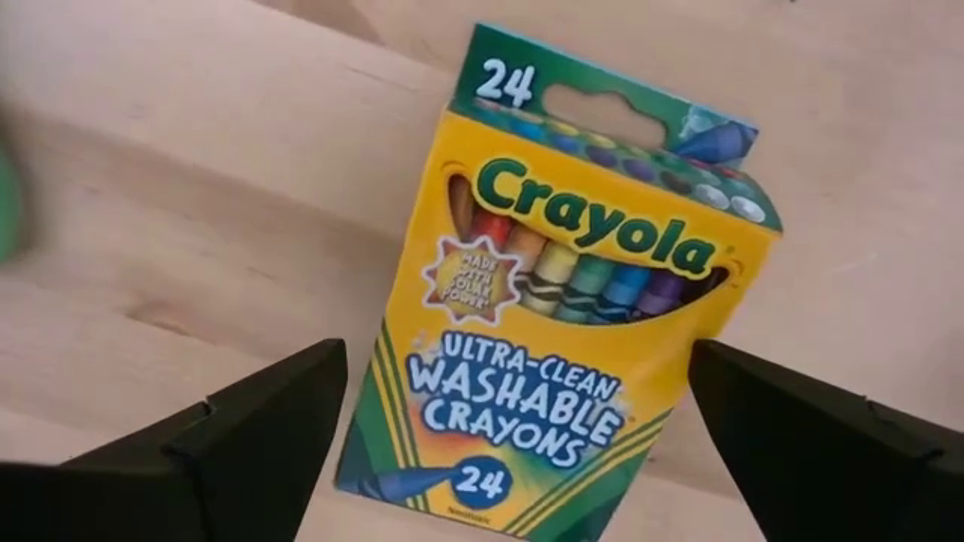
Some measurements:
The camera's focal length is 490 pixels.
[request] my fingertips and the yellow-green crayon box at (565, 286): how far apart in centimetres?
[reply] 2 cm.
